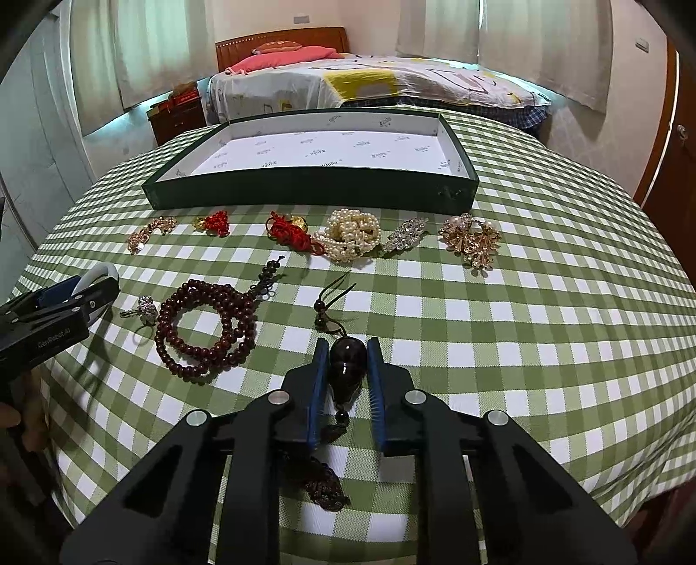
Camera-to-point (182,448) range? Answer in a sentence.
The camera sees point (182,448) at a depth of 5.1 cm.
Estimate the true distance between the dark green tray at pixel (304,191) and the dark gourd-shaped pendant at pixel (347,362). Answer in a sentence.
The direct distance between the dark green tray at pixel (304,191) and the dark gourd-shaped pendant at pixel (347,362) works out to 14.9 cm.
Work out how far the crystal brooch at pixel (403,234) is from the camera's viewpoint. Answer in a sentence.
The distance between the lens and the crystal brooch at pixel (403,234) is 17.7 cm.
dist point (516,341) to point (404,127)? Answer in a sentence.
distance from point (516,341) to point (404,127) is roughly 32.4 cm
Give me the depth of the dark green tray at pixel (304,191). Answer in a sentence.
The dark green tray at pixel (304,191) has a depth from the camera of 20.8 cm.
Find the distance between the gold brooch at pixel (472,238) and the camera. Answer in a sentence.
Measured from the camera, the gold brooch at pixel (472,238) is 17.6 cm away.
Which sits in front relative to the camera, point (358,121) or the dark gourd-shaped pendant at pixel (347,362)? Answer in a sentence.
For point (358,121) versus the dark gourd-shaped pendant at pixel (347,362), closer to the camera is the dark gourd-shaped pendant at pixel (347,362).
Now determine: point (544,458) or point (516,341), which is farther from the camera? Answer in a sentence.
Between point (544,458) and point (516,341), the greater distance from the camera belongs to point (516,341).
